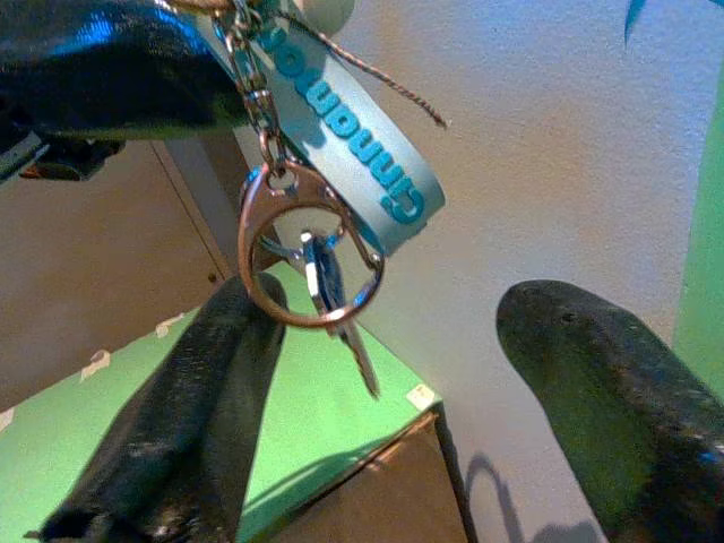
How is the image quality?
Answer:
Grainy and a bit soft.
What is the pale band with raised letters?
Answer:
It is a keychain strap that reads "Cinnamon".
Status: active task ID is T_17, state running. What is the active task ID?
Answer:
The active task ID is T_17.
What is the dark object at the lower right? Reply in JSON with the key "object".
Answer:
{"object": "gripper finger"}
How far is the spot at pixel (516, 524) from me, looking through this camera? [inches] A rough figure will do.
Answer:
Roughly 17 in
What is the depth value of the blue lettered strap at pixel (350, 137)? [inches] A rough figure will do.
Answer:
Roughly 3 in
